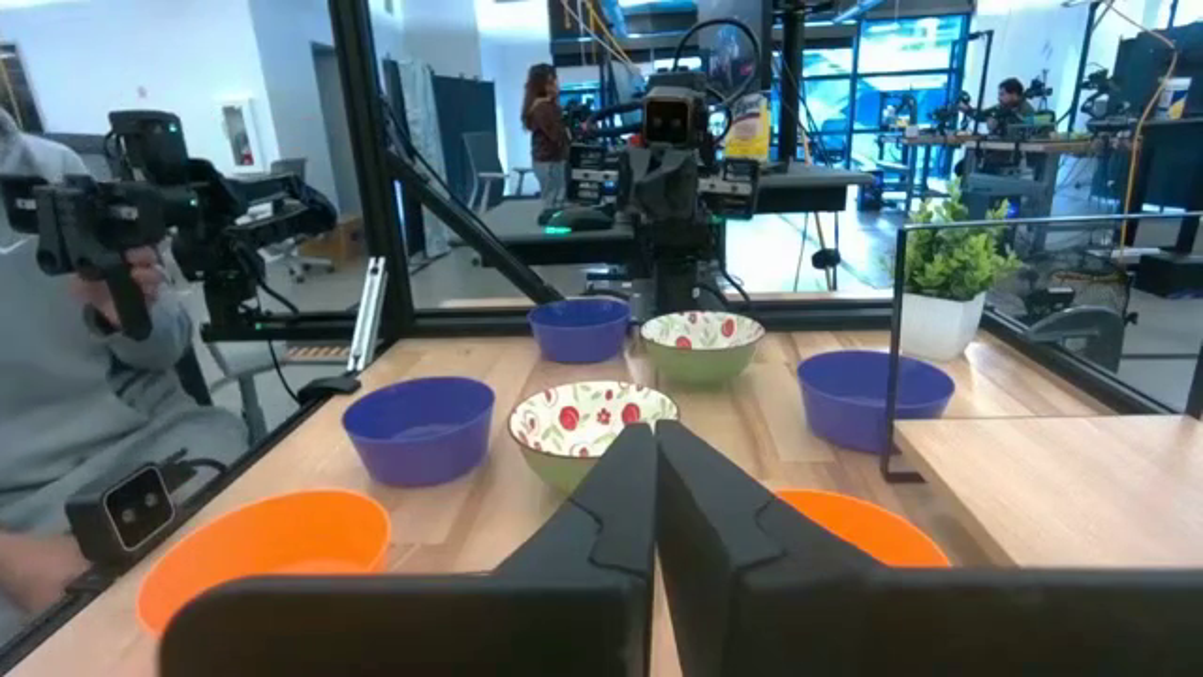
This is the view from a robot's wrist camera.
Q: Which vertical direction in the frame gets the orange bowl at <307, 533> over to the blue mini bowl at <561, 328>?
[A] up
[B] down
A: [A] up
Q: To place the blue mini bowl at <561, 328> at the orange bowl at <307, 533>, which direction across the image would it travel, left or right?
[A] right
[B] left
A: [B] left
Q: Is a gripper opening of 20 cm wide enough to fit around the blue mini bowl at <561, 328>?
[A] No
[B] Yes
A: [B] Yes
